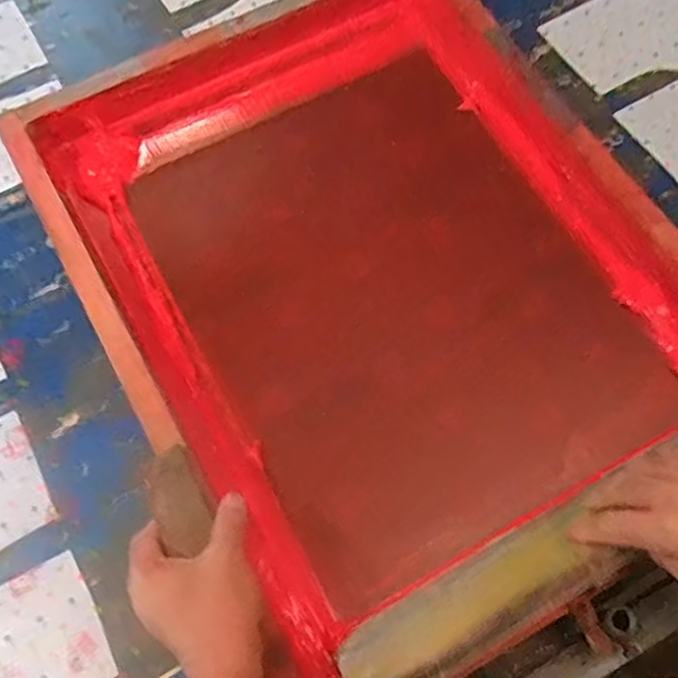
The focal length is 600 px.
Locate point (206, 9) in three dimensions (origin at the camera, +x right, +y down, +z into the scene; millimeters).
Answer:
(-156, -397, 871)

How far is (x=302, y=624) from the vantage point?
0.48m

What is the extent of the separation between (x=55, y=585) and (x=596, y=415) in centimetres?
50.7

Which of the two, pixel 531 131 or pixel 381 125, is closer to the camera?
pixel 531 131

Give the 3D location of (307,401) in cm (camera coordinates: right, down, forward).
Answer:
(-2.7, 6.3, 57.1)

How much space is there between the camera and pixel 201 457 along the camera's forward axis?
0.57m

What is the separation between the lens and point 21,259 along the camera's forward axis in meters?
0.70

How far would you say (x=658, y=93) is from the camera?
71.7 centimetres

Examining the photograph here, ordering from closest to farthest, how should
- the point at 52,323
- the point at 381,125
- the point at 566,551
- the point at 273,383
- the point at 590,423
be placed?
the point at 566,551 < the point at 590,423 < the point at 273,383 < the point at 52,323 < the point at 381,125

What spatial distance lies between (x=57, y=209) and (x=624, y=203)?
1.847 ft

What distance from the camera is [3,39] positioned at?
2.891ft

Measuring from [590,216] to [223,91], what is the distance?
0.45 m

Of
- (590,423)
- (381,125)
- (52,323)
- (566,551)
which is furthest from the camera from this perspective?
(381,125)

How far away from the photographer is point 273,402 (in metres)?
0.58

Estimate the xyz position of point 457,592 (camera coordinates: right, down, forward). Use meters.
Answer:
(0.092, 0.197, 0.432)

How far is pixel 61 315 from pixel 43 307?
0.077ft

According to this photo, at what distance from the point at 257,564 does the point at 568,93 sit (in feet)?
2.00

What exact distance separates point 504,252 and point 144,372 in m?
0.36

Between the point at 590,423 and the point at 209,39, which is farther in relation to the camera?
the point at 209,39

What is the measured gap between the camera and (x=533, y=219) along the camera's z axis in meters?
0.63

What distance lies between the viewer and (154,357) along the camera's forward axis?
2.044ft

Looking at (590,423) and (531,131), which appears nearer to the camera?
(590,423)

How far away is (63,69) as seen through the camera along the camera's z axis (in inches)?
33.61
